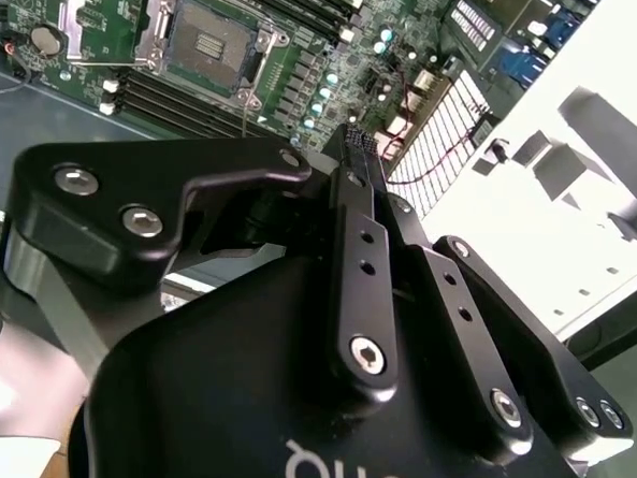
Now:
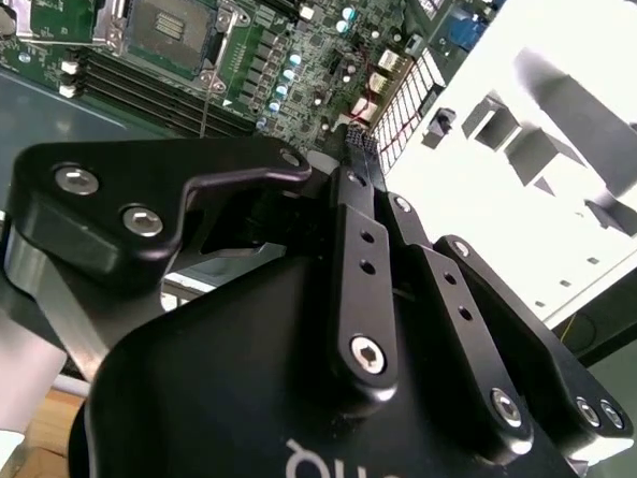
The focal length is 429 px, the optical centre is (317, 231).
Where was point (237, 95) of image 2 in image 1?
[273, 112]
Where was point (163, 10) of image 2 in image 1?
[204, 31]
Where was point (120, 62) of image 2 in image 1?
[159, 80]
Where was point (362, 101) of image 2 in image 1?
[400, 121]
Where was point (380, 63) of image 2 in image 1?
[416, 83]
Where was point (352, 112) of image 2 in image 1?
[389, 131]
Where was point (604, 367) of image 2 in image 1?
[607, 370]
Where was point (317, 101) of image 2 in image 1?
[352, 118]
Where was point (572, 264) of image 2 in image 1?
[591, 274]
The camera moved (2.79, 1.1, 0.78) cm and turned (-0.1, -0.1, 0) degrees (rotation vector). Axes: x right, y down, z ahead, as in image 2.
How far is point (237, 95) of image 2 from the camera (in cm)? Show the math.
Match in image 1: (273, 112)
Lens distortion: small
With the camera's turn undone = (273, 112) rotated by (0.1, 0.1, 0) degrees = (274, 111)
Parallax in x = 274 - 237 = 37 px
Pixels from centre = 274 - 317 = -43 px
Depth = (focal length * move right - pixels from centre * move ahead) / parallax = (429 * 2.79 - (-43) * 0.78) / 37 = (1196.91 - (-33.54)) / 37 = 1230.45 / 37 = 33.3 cm
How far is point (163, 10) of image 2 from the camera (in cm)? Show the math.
Match in image 1: (204, 31)
Lens distortion: small
With the camera's turn undone = (204, 31) rotated by (0.1, 0.1, 0) degrees = (205, 30)
Parallax in x = 205 - 163 = 42 px
Pixels from centre = 205 - 317 = -112 px
Depth = (focal length * move right - pixels from centre * move ahead) / parallax = (429 * 2.79 - (-112) * 0.78) / 42 = (1196.91 - (-87.36)) / 42 = 1284.27 / 42 = 30.6 cm
